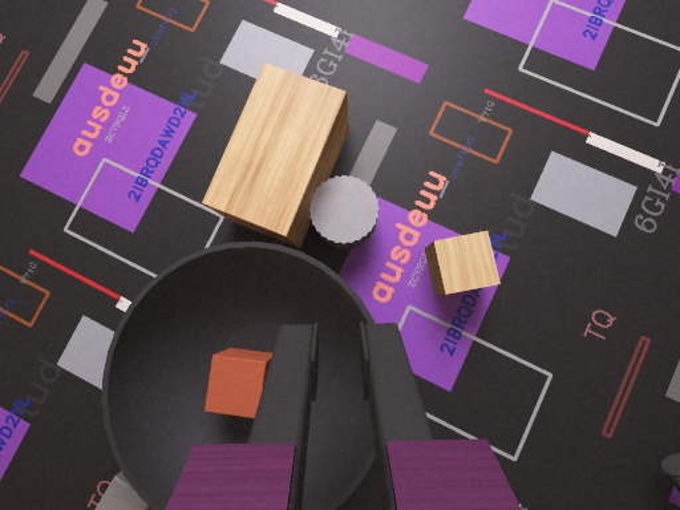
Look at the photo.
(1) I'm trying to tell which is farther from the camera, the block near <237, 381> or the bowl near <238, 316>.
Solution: The bowl
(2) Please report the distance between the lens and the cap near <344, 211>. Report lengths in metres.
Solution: 0.215 metres
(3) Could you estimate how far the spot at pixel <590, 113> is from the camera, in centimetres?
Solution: 24.2 centimetres
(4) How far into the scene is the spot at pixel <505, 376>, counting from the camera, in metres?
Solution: 0.227 metres
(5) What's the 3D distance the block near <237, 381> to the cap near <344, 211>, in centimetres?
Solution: 11.1 centimetres
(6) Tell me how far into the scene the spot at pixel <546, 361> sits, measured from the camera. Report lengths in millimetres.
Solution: 226 millimetres
